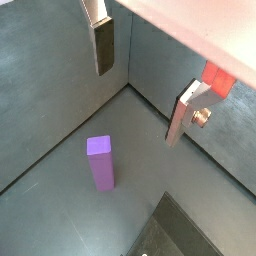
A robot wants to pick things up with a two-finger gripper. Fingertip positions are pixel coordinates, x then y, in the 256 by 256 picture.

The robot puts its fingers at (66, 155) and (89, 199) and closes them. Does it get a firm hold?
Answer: No

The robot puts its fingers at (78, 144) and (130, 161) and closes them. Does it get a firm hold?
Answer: Yes

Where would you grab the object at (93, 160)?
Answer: [[76, 168], [124, 149]]

